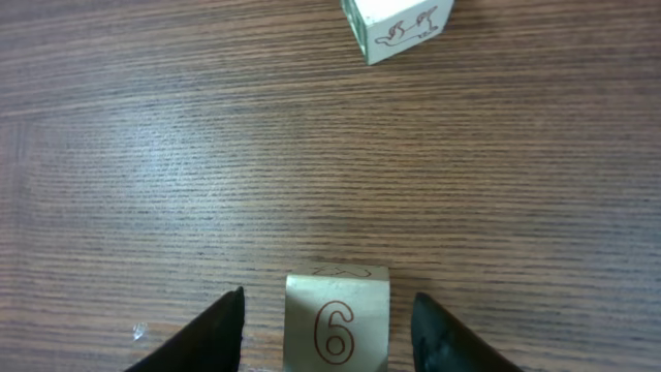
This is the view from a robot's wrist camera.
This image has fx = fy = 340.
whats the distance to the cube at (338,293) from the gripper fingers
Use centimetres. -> 0.7
